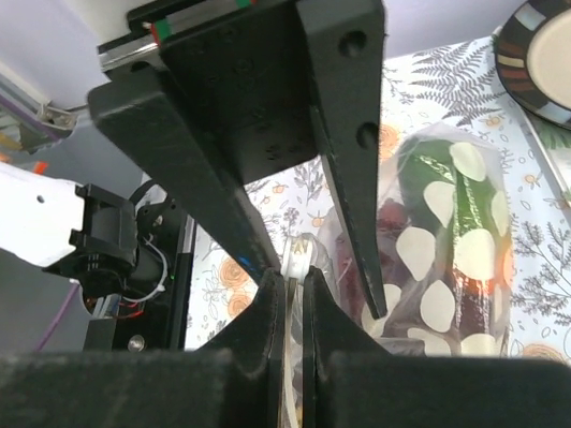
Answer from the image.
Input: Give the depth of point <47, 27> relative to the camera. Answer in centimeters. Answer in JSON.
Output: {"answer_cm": 56.4}
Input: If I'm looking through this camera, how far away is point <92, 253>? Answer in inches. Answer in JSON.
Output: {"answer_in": 14.5}
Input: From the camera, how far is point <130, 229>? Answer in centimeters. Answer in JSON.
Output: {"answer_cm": 40.9}
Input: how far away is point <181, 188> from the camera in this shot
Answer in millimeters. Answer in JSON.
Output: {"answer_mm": 135}
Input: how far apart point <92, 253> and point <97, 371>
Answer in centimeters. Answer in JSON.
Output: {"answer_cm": 36.9}
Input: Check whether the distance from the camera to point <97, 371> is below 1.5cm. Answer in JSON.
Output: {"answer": false}
